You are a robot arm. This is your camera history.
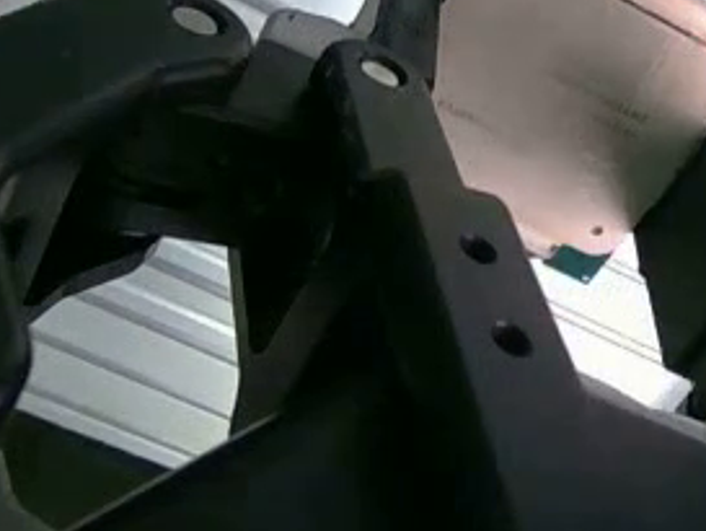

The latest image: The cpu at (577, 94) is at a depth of 14.2 centimetres.
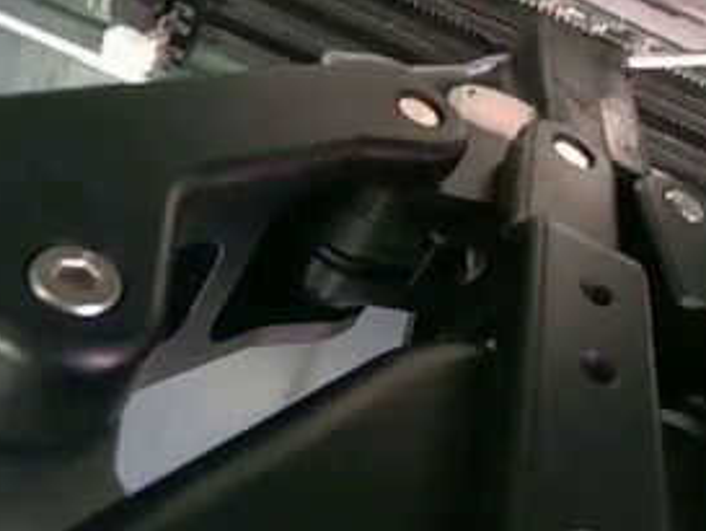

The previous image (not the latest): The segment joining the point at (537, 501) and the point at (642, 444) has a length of 2.4 centimetres.
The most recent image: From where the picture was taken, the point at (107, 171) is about 8.6 centimetres away.
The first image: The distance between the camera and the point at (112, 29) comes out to 10.1 centimetres.
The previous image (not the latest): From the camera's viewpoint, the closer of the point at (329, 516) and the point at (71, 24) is the point at (329, 516).
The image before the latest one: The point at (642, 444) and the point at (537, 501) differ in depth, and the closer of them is the point at (537, 501).
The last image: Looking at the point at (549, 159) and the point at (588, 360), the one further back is the point at (549, 159).
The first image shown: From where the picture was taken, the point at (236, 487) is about 7.2 centimetres away.
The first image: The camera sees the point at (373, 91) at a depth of 10.7 centimetres.
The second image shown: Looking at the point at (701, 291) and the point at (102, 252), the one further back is the point at (701, 291).
